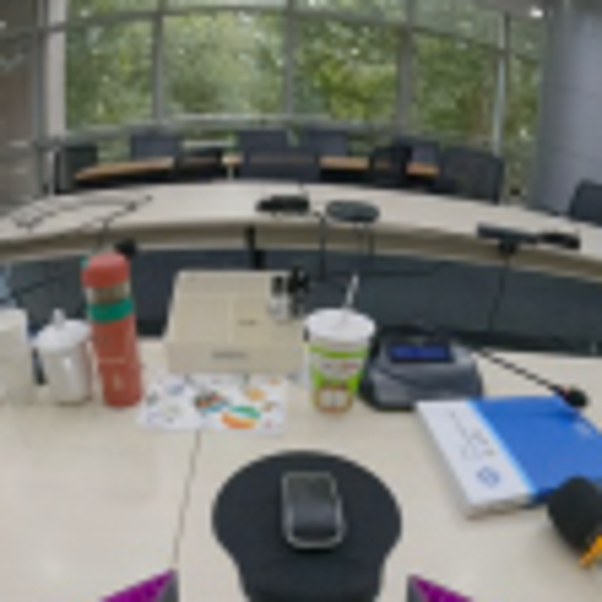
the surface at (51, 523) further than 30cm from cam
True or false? true
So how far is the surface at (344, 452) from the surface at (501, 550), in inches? about 9.4in
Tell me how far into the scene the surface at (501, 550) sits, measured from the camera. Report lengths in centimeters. about 44.2cm
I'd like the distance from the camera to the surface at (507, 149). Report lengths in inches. about 208.2in
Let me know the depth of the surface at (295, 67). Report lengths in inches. about 191.5in
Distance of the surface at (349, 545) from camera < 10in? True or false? false
